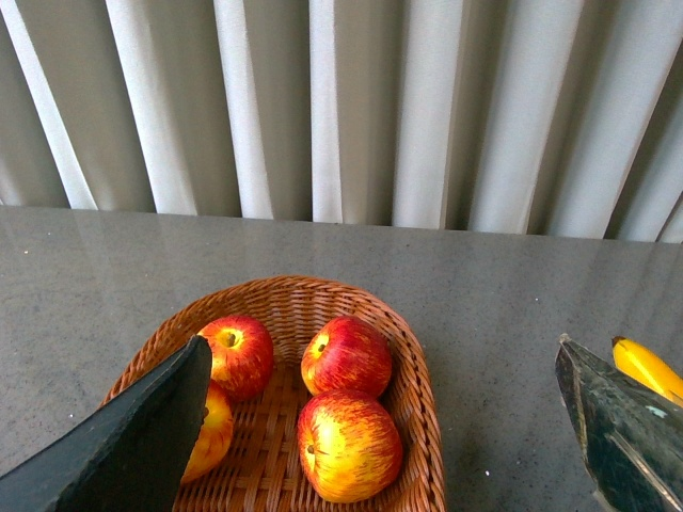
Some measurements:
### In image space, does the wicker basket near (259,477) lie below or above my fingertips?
Below

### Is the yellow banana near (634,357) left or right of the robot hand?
Right

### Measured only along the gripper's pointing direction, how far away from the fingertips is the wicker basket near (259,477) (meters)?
0.113 meters

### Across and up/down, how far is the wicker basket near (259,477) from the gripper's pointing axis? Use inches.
2.7 inches to the left, 8.8 inches down

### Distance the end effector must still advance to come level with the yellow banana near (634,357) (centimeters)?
21.8 centimeters

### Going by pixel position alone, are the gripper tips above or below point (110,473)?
Above

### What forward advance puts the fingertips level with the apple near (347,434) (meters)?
0.098 meters

